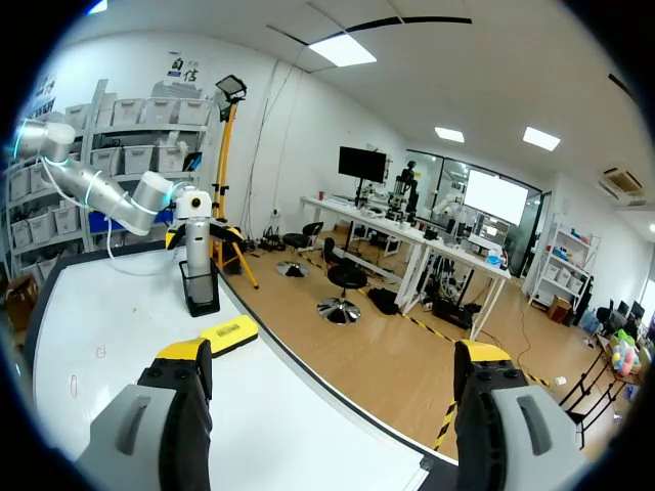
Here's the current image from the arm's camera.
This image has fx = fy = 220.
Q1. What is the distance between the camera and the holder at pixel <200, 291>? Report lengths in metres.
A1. 0.37 m

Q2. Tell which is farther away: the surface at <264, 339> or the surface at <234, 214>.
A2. the surface at <234, 214>

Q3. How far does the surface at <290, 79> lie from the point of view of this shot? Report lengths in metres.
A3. 2.28 m

